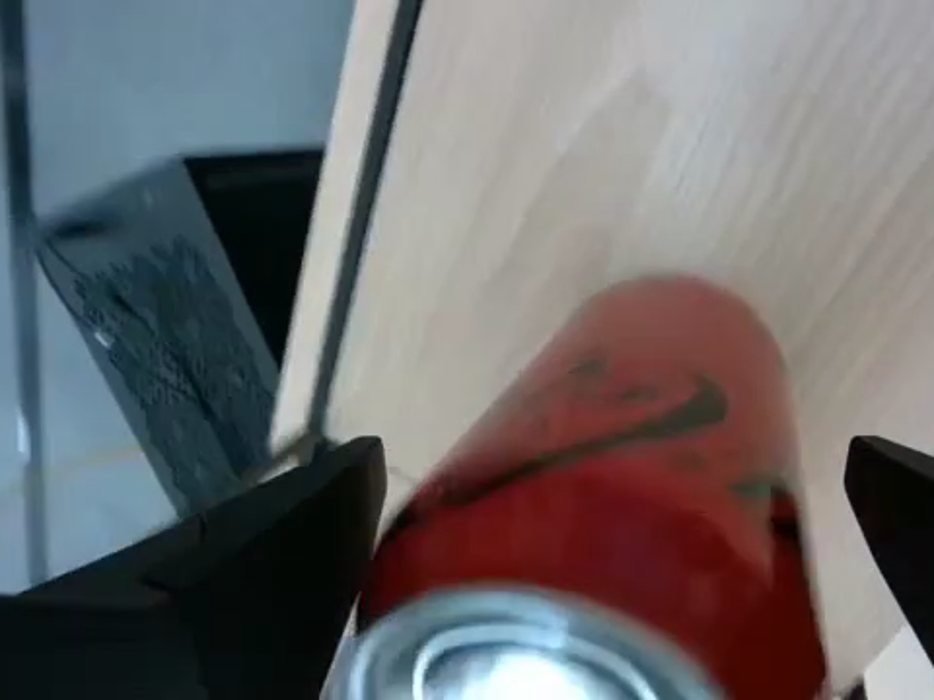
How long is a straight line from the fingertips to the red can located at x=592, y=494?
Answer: 0.032 m
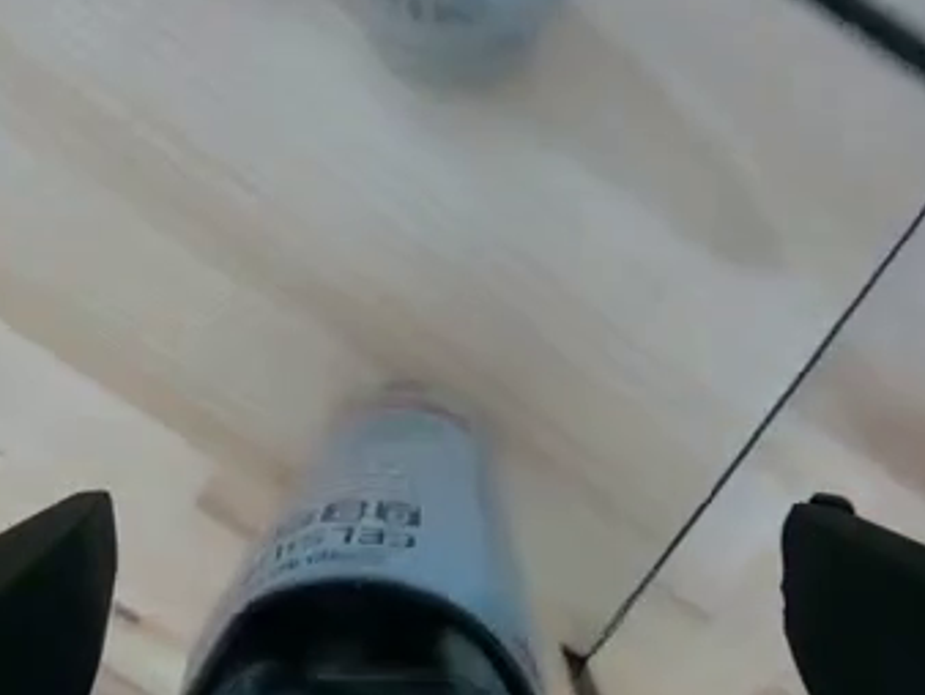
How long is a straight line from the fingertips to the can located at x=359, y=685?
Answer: 0.029 m
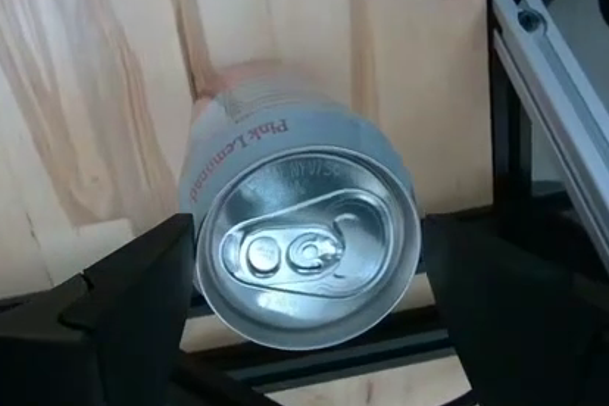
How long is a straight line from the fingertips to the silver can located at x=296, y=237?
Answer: 0.014 m
